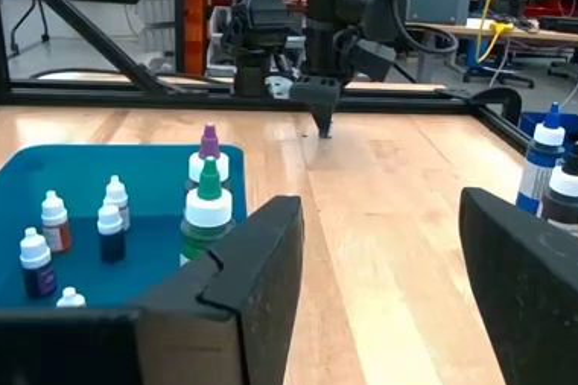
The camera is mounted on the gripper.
### If the black cap at pixel (574, 157) tows the purple cap at pixel (209, 140) behind it, which way is the pair heading in the image, right or left?
Right

### If the camera turned away from the black cap at pixel (574, 157) by mistake, from which edge of the view would the black cap at pixel (574, 157) leave, left or right?
Right

### If a text caption were centered exactly between the bottle at pixel (34, 250) and the purple cap at pixel (209, 140), on which side of the caption would the purple cap at pixel (209, 140) be: right or left?
Right

### To line up the gripper with the bottle at pixel (34, 250), which way, left or right, should the bottle at pixel (34, 250) be moved in the camera's view?
Right

### Which of the bottle at pixel (34, 250) or the black cap at pixel (574, 157) has the larger y coordinate if y increases downward in the image?
The bottle

